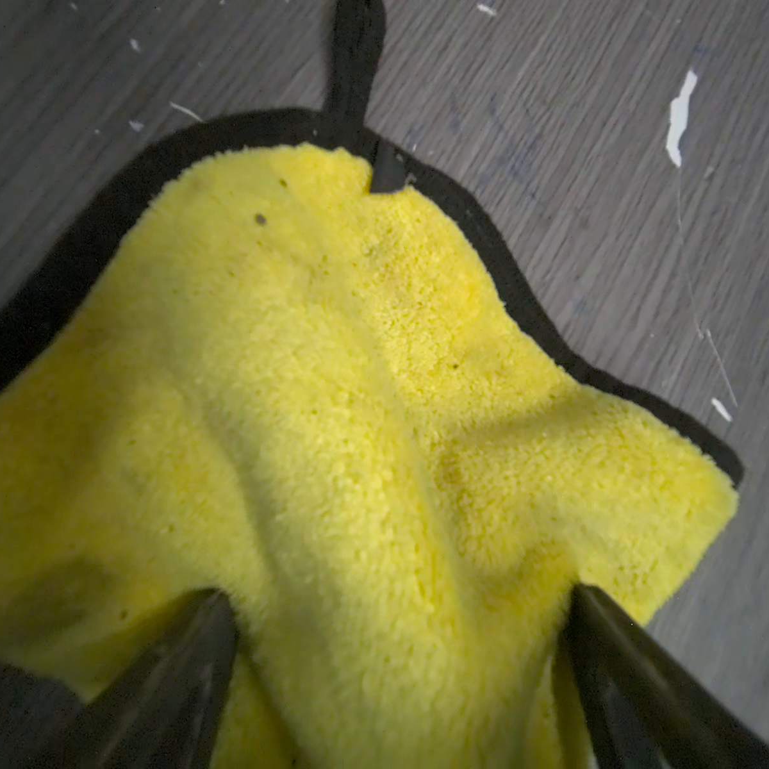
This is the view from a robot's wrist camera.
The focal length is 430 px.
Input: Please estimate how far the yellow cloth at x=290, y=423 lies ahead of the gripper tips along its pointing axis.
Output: 1.1 cm
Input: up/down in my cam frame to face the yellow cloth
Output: Up
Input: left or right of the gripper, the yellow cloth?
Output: Left
